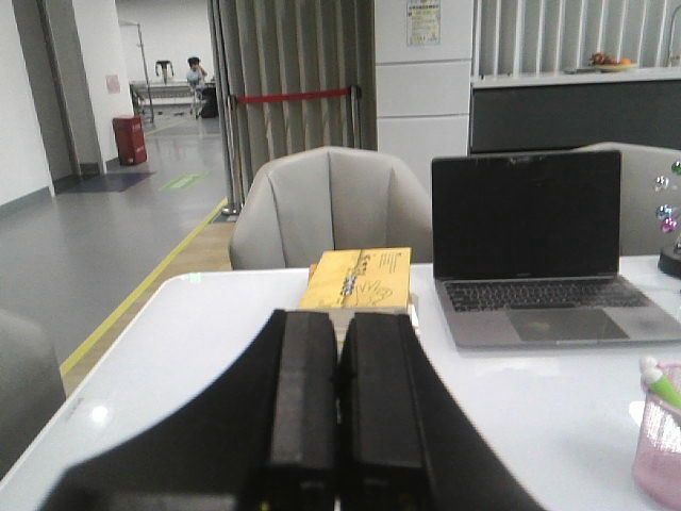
I need to know if point (389, 457) is closer than 0.1 m to the camera. True or false?
Answer:
True
Between point (261, 190) and point (388, 210), what's the distance?
Answer:
Roughly 0.299 m
Judging by depth only, is point (261, 190) nearer to the viewer than point (615, 359)? True or false?
Answer:
False
What's the as-the-crow-flies distance from point (235, 456) to point (615, 359)?
Answer:
Roughly 0.692 m
distance from point (286, 182) to point (389, 457)?
Answer:
Roughly 1.160 m
So how far away from us is point (598, 277) in this picture?
Answer:
Roughly 0.854 m
How much distance separates the camera from point (235, 456)?
Answer:
Roughly 0.069 m
Guess how far point (286, 182) is from the lens.
Answer:
Roughly 1.215 m
